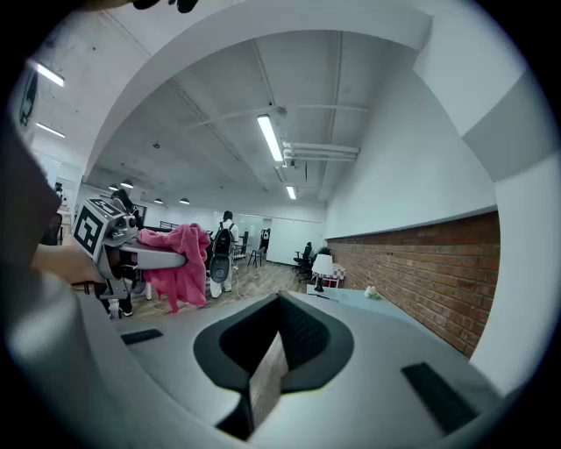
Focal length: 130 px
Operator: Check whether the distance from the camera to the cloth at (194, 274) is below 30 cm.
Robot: yes
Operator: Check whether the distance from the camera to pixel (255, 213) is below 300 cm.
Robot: no
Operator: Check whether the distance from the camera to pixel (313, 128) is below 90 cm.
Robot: no
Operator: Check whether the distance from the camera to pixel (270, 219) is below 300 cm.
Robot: no
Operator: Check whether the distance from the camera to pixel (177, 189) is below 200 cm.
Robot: no
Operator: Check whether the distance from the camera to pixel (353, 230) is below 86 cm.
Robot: no
